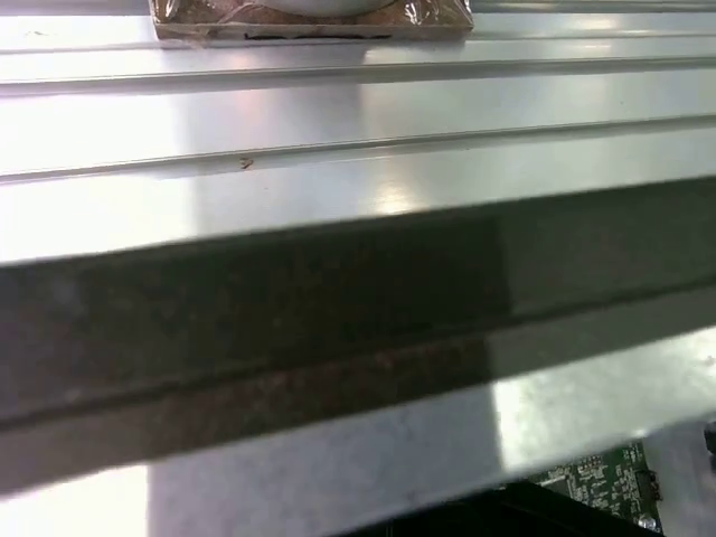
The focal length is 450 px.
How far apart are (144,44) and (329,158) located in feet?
0.320

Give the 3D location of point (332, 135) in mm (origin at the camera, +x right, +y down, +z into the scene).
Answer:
(-11, -67, 217)

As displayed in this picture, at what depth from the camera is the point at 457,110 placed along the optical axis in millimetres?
235

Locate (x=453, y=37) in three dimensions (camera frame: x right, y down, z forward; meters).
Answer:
(0.053, -0.127, 0.236)

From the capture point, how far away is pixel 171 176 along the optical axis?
0.200 metres

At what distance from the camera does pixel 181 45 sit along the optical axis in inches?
8.00

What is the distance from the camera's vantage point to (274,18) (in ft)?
0.679

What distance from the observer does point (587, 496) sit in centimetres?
19.5

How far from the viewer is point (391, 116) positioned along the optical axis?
0.226 meters

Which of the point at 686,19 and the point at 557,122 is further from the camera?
the point at 686,19

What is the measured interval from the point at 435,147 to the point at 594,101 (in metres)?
0.107

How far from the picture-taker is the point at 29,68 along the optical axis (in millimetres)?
186

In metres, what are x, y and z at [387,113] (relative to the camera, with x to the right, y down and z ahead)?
(0.016, -0.082, 0.226)

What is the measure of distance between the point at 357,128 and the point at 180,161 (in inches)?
3.37

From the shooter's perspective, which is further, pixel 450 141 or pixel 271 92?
pixel 450 141

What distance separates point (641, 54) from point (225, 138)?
254 mm

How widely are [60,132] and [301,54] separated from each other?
11.4 centimetres

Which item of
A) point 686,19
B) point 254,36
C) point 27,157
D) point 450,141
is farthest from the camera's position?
point 686,19

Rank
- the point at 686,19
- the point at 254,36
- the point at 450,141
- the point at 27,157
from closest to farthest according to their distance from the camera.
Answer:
the point at 27,157 → the point at 254,36 → the point at 450,141 → the point at 686,19

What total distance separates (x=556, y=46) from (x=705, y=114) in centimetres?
10.8

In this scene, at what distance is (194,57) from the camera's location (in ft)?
0.671

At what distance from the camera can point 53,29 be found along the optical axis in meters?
0.191

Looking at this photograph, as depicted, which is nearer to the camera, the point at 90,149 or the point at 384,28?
the point at 90,149
